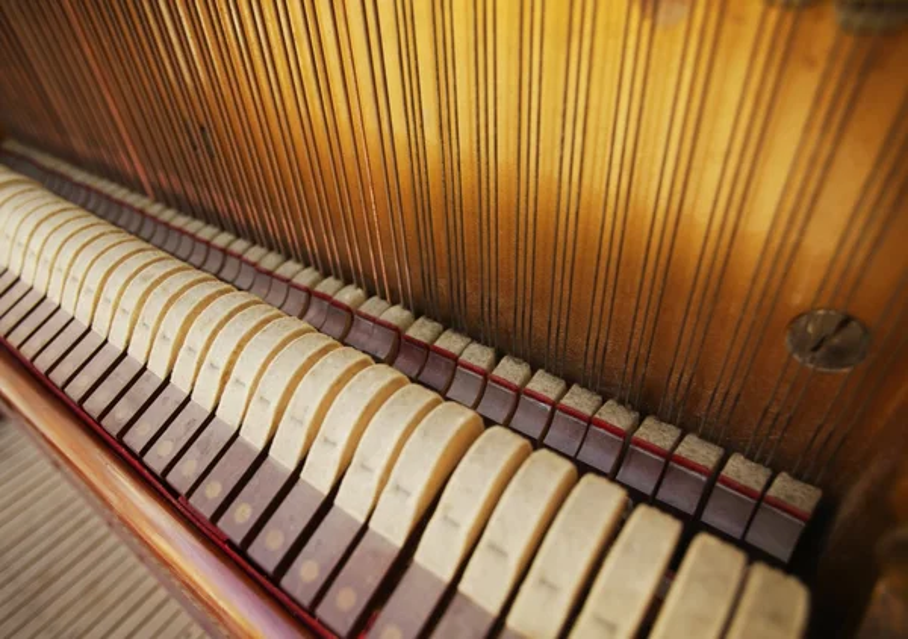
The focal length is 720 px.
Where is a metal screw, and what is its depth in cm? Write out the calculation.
Position in the image: (828, 339)
Edges: (789, 335), (869, 344)
Size in pixels = sqrt((869 - 789)^2 + (344 - 335)^2) = 81 px
True size ≈ 1.8 cm
Distance = focal length * true size / size in pixels = 720 * 1.8 / 81 = 16.0 cm
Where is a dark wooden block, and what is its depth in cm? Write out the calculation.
Position in the image: (321, 557)
Edges: (294, 600), (347, 514)
Size in pixels = sqrt((347 - 294)^2 + (600 - 514)^2) = 101 px
True size ≈ 2.5 cm
Distance = focal length * true size / size in pixels = 720 * 2.5 / 101 = 17.8 cm
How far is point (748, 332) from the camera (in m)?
0.167
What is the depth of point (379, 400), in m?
0.188
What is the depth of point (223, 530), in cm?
19.4
